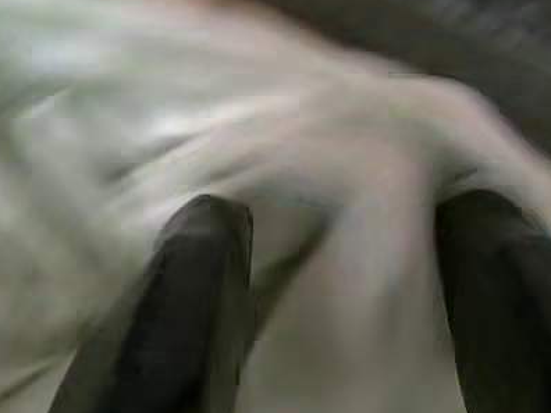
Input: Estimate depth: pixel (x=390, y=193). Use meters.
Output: 0.088 m
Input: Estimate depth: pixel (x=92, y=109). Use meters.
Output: 0.109 m
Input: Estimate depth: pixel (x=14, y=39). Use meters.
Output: 0.110 m
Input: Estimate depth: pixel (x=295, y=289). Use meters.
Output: 0.089 m
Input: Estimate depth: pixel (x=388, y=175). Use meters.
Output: 0.089 m
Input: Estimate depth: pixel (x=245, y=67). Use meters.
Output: 0.108 m
